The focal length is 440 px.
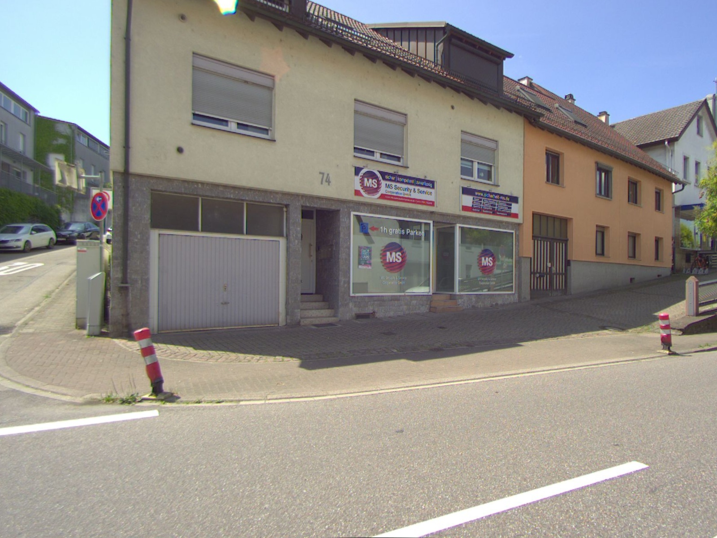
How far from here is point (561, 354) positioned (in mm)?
8555

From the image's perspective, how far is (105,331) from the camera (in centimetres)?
896

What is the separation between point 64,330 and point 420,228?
30.0 feet

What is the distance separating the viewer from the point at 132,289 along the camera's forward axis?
30.1ft

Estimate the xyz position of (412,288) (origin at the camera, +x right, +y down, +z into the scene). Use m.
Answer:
(1.63, 0.55, 13.19)

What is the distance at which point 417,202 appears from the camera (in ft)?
43.1

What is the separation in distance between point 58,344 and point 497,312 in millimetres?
10799

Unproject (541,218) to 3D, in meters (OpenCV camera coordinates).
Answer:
(7.24, -1.92, 17.05)

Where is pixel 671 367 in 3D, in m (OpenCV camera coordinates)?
(5.44, 1.65, 7.35)

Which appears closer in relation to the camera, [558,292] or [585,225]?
[558,292]

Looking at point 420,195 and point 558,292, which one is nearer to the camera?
point 420,195

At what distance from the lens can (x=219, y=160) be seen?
393 inches

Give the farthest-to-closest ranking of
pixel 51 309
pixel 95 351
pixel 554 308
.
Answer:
pixel 554 308, pixel 51 309, pixel 95 351

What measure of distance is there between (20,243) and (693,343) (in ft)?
98.1

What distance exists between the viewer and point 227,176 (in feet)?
33.1

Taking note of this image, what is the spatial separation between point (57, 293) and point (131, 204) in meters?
5.97

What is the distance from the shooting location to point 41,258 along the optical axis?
2101cm

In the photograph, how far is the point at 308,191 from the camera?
37.1 ft

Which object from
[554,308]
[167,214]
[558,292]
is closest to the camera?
[167,214]

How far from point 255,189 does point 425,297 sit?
598 centimetres

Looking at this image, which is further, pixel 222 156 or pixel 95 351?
pixel 222 156

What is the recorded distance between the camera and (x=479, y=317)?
12480mm

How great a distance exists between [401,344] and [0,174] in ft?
120
